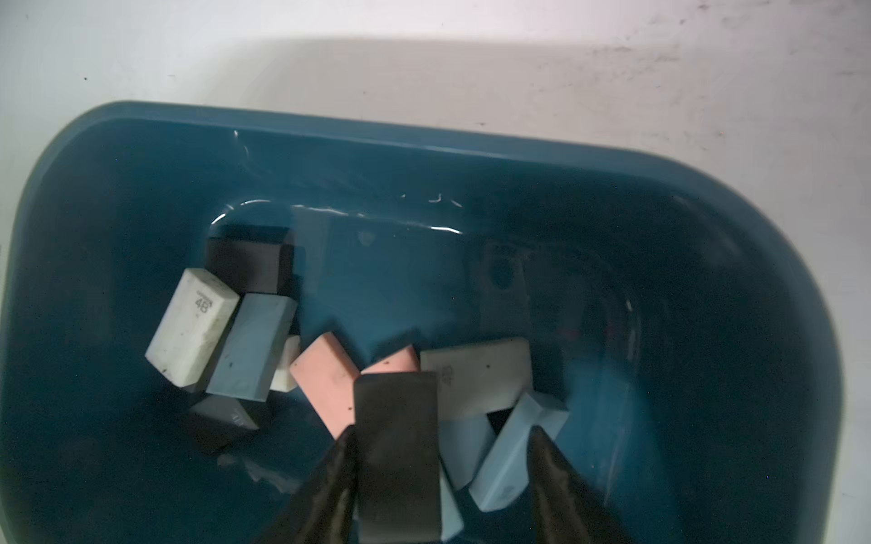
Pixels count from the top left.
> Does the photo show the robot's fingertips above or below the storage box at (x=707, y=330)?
below
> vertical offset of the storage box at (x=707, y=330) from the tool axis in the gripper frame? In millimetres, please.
34 millimeters up
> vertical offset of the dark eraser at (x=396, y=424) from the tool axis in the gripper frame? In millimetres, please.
14 millimeters up
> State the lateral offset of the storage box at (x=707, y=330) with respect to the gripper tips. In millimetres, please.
77 millimeters to the right
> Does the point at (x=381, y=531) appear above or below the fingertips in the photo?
below
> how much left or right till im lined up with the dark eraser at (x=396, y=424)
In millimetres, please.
12 millimeters to the left
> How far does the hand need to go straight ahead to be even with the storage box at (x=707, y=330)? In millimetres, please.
10 millimeters
